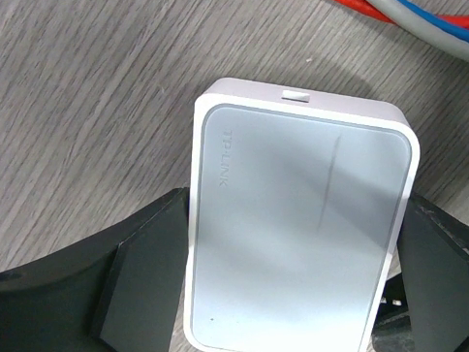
- Is there a white TP-Link switch in this image?
- yes
